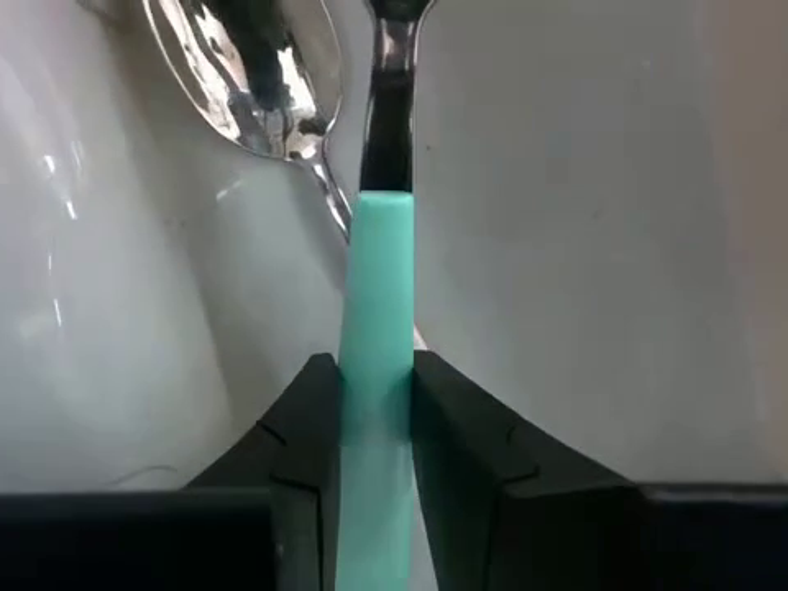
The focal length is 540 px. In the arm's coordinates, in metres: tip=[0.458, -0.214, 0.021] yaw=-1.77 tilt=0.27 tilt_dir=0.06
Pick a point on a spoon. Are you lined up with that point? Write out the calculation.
Spoon: at (248, 74)
Going straight down, the gripper lands at: (384, 384)
Offset right in the image ≈ -0.029 m
Offset up in the image ≈ 0.064 m
Image right, in the arm's axes = (cos(yaw), sin(yaw)) = (cos(-1.77), sin(-1.77)) = (-0.198, -0.980)
Image up, in the arm's axes = (-sin(yaw), cos(yaw)) = (0.980, -0.198)
Move = offset right · image right + offset up · image up = -0.029 · (-0.198, -0.980) + 0.064 · (0.980, -0.198) = (0.068, 0.016) m
New position = tip + move = (0.458, -0.214) + (0.068, 0.016) = (0.526, -0.198) m
Distance to move = √(0.068² + 0.016²) = 0.070 m
Lined up (within 0.02 m)? 0.070 ≥ 0.02, so no
